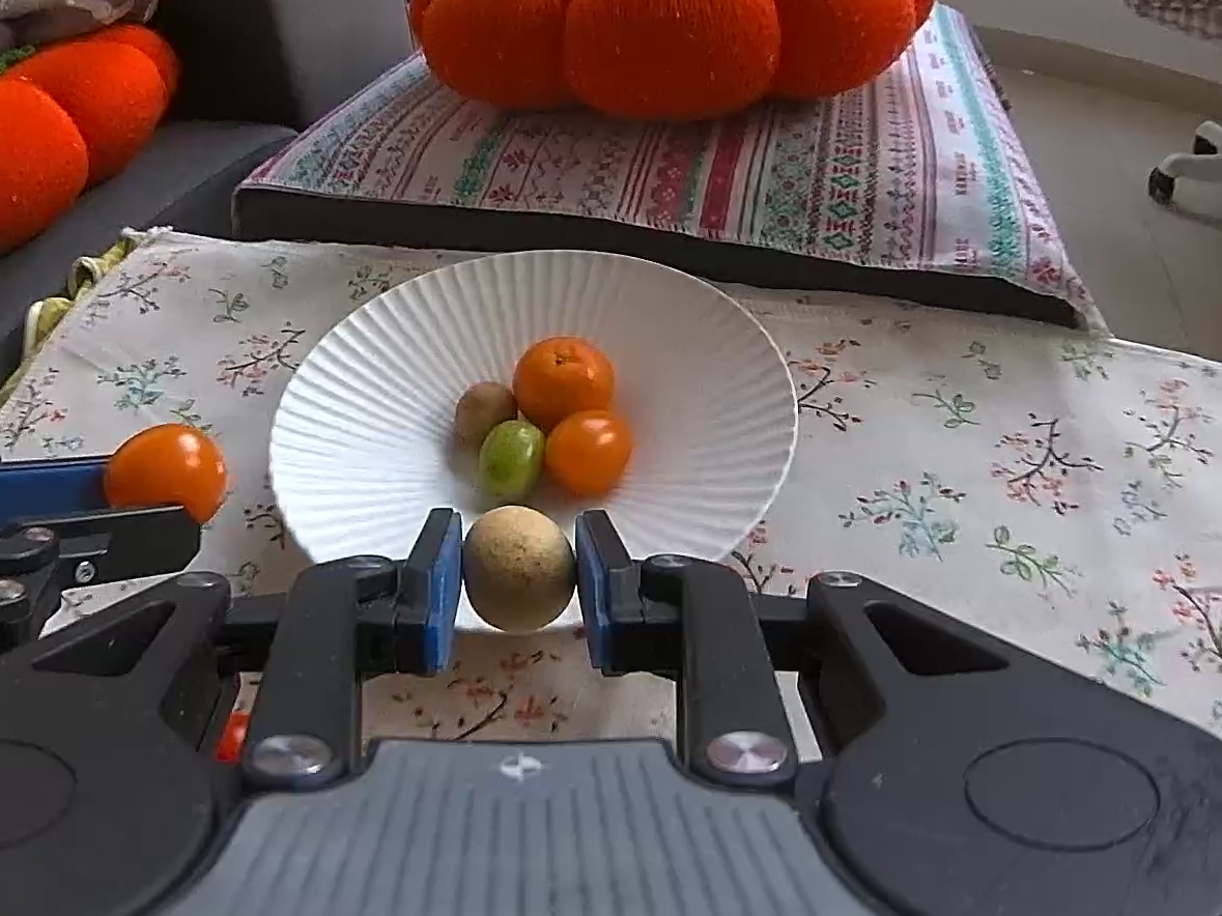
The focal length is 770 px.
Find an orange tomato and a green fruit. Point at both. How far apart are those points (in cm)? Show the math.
Orange tomato: at (588, 452), depth: about 29.9 cm
Green fruit: at (509, 458), depth: about 30.3 cm
Offset in the image plane: about 3.1 cm
Depth offset = 30.3 - 29.9 = 0.4 cm
Straight-line distance = sqrt(offset in the image plane^2 + depth offset^2) = sqrt(3.1^2 + 0.4^2) = 3.1 cm
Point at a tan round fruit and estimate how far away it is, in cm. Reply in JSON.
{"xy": [517, 567], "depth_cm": 13.3}
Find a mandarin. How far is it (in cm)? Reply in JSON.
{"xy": [562, 381], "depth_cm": 31.9}
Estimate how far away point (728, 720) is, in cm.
6.2
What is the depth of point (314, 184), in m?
0.492
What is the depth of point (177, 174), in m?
0.577
